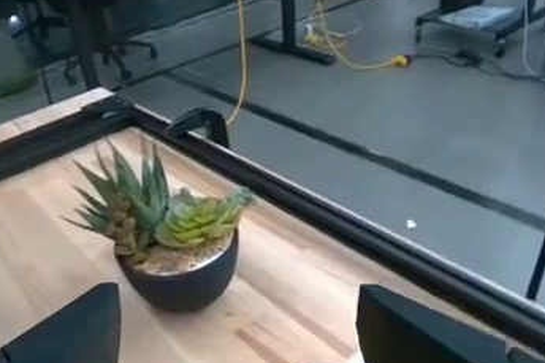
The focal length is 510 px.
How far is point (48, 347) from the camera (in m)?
0.075
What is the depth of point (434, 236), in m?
1.730
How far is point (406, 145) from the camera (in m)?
2.243
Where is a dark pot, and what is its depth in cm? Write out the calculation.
Location: (179, 294)
Opposite edges: (136, 289), (234, 267)
Apparent size = √((234 - 136)² + (289 - 267)²) = 100 px
Real size ≈ 8.0 cm
Depth = focal length × real size / apparent size = 510 × 8.0 / 100 = 40.8 cm
